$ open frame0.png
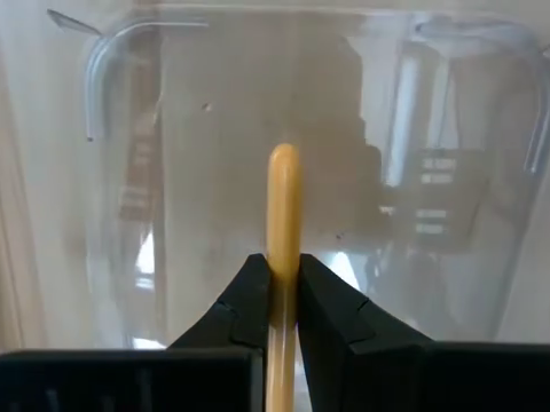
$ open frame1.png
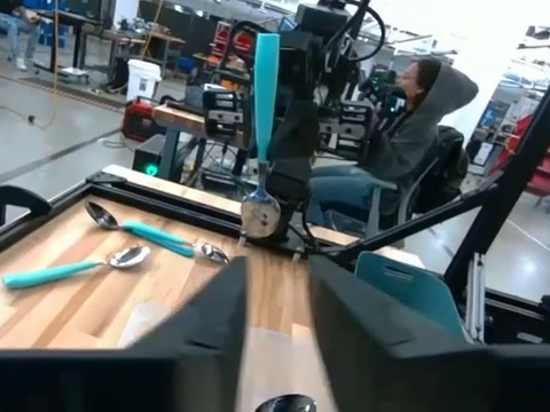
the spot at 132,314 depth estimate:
0.444 m
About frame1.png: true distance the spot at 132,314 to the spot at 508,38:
5.647 m
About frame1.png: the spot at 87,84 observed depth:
4.848 m
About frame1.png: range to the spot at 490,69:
4.854 m
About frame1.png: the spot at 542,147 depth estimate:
0.632 m
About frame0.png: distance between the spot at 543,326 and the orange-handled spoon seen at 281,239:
0.098 m
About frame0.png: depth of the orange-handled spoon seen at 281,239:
0.091 m
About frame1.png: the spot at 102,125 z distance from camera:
4.021 m
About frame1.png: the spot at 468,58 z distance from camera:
4.838 m
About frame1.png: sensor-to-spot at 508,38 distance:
4.710 m
